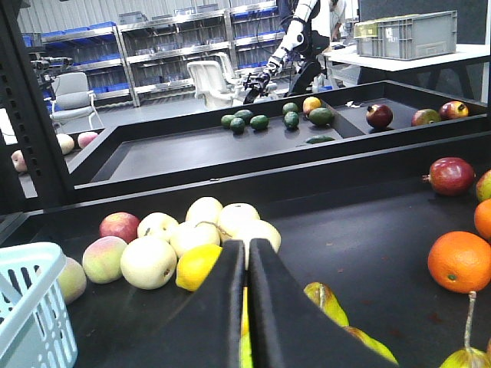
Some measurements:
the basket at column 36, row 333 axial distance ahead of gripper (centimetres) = 22.1
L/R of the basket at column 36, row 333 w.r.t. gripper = left
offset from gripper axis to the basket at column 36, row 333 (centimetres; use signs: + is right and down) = [-21.8, 23.6]
